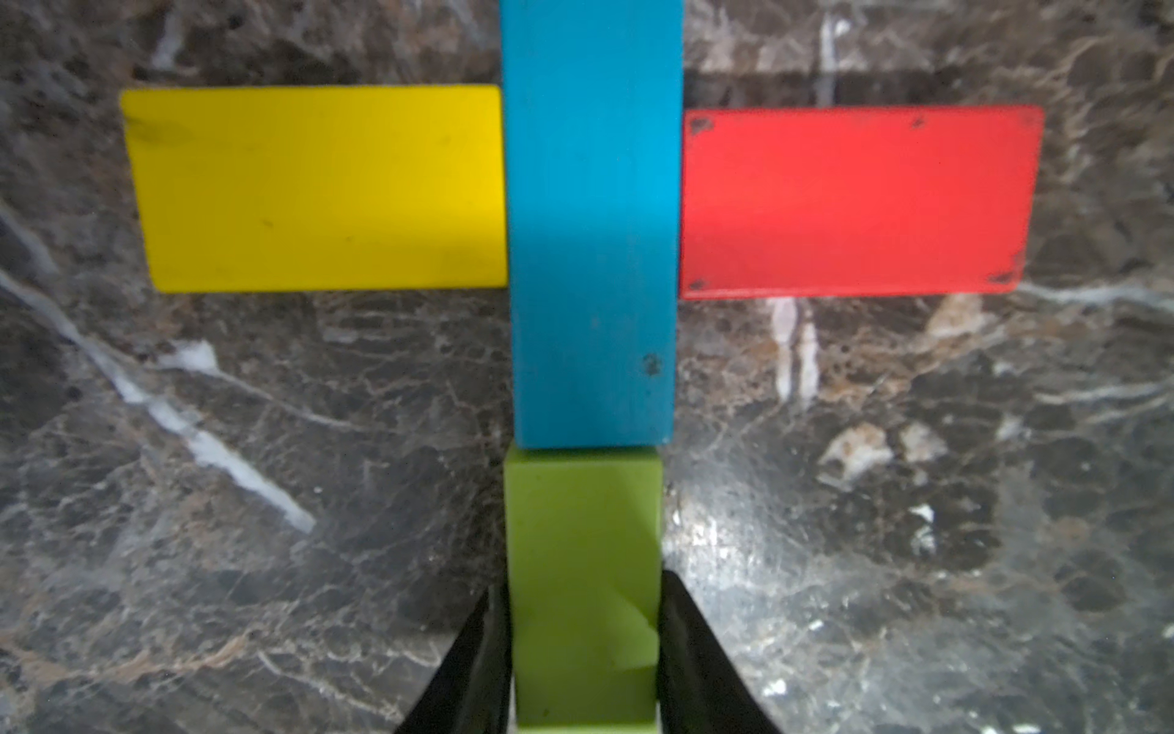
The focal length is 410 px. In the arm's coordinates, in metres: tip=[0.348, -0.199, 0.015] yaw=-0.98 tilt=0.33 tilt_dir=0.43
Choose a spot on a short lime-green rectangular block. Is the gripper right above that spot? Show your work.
Short lime-green rectangular block: pixel (582, 558)
Where the gripper would land: (577, 588)
Gap right in the picture: about 0.001 m
Gap up in the picture: about 0.016 m
Picture right, in the arm's axes = (cos(yaw), sin(yaw)) = (cos(-0.98), sin(-0.98)) = (0.557, -0.830)
Picture up, in the arm's axes = (-sin(yaw), cos(yaw)) = (0.830, 0.557)
Move = gap right * picture right + gap up * picture up = 0.001 * (0.557, -0.830) + 0.016 * (0.830, 0.557) = (0.014, 0.008) m
New position = tip + move = (0.348, -0.199) + (0.014, 0.008) = (0.362, -0.191) m
Length of the move = sqrt(0.014^2 + 0.008^2) = 0.016 m
Lined up (within 0.02 m)? 0.016 < 0.02, so yes
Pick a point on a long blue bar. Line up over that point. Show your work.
Long blue bar: pixel (591, 222)
Where the gripper would land: (577, 588)
Gap right in the picture: about 0.003 m
Gap up in the picture: about 0.074 m
Picture right, in the arm's axes = (cos(yaw), sin(yaw)) = (cos(-0.98), sin(-0.98)) = (0.557, -0.830)
Picture up, in the arm's axes = (-sin(yaw), cos(yaw)) = (0.830, 0.557)
Move = gap right * picture right + gap up * picture up = 0.003 * (0.557, -0.830) + 0.074 * (0.830, 0.557) = (0.063, 0.039) m
New position = tip + move = (0.348, -0.199) + (0.063, 0.039) = (0.411, -0.160) m
Length of the move = sqrt(0.063^2 + 0.039^2) = 0.074 m
Lined up to begin with (within 0.02 m)? 0.074 >= 0.02, so no
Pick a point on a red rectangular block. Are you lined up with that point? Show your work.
Red rectangular block: pixel (852, 204)
Where the gripper would land: (577, 588)
Gap right in the picture: about 0.047 m
Gap up in the picture: about 0.077 m
Picture right, in the arm's axes = (cos(yaw), sin(yaw)) = (cos(-0.98), sin(-0.98)) = (0.557, -0.830)
Picture up, in the arm's axes = (-sin(yaw), cos(yaw)) = (0.830, 0.557)
Move = gap right * picture right + gap up * picture up = 0.047 * (0.557, -0.830) + 0.077 * (0.830, 0.557) = (0.090, 0.004) m
New position = tip + move = (0.348, -0.199) + (0.090, 0.004) = (0.438, -0.195) m
Length of the move = sqrt(0.090^2 + 0.004^2) = 0.090 m
Lined up (within 0.02 m)? 0.090 >= 0.02, so no
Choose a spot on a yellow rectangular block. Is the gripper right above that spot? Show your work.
Yellow rectangular block: pixel (318, 190)
Where the gripper would land: (577, 588)
Gap right in the picture: about -0.042 m
Gap up in the picture: about 0.079 m
Picture right, in the arm's axes = (cos(yaw), sin(yaw)) = (cos(-0.98), sin(-0.98)) = (0.557, -0.830)
Picture up, in the arm's axes = (-sin(yaw), cos(yaw)) = (0.830, 0.557)
Move = gap right * picture right + gap up * picture up = -0.042 * (0.557, -0.830) + 0.079 * (0.830, 0.557) = (0.042, 0.079) m
New position = tip + move = (0.348, -0.199) + (0.042, 0.079) = (0.390, -0.120) m
Length of the move = sqrt(0.042^2 + 0.079^2) = 0.089 m
Lined up (within 0.02 m)? 0.089 >= 0.02, so no
